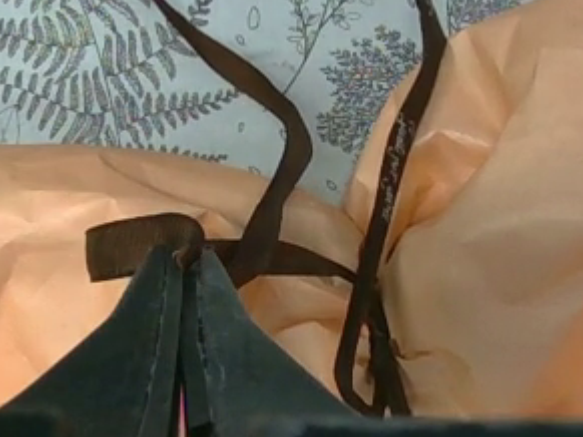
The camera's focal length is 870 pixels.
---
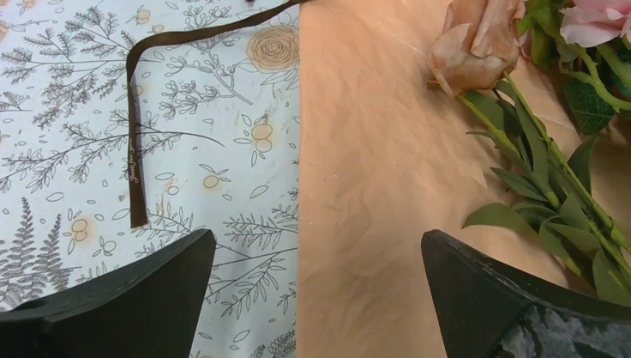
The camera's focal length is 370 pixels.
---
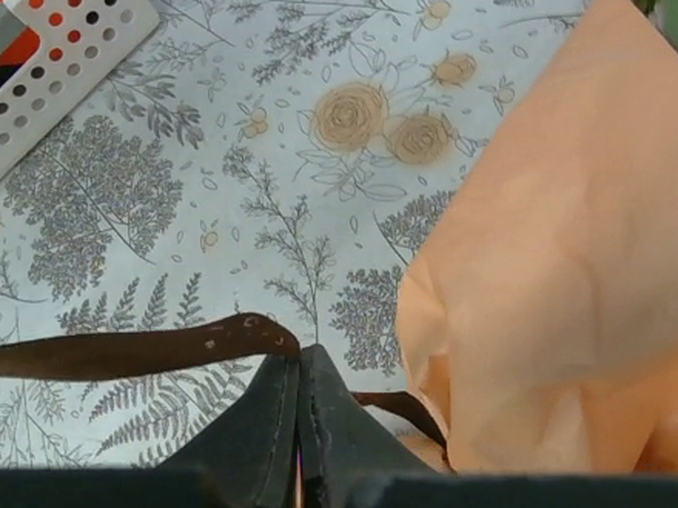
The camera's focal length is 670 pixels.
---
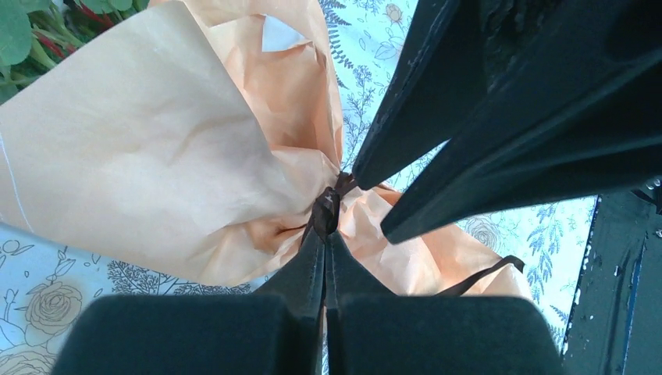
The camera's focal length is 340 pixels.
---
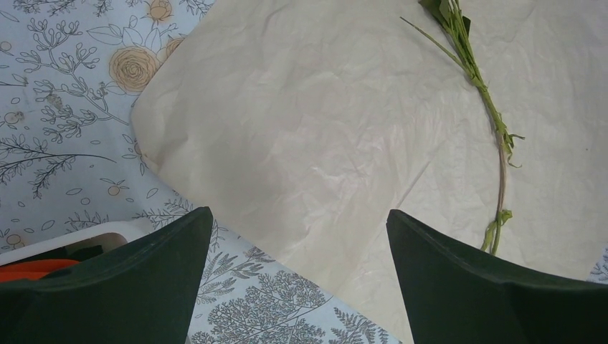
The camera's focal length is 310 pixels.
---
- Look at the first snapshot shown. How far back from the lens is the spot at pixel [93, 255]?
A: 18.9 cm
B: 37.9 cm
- A
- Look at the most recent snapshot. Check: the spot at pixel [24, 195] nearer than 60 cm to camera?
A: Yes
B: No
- A
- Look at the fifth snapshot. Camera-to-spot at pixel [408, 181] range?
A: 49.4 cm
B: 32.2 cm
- B
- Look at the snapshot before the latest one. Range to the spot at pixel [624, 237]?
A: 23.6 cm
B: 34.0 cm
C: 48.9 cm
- B
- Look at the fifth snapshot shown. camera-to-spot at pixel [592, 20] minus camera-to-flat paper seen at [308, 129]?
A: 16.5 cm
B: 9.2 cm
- B
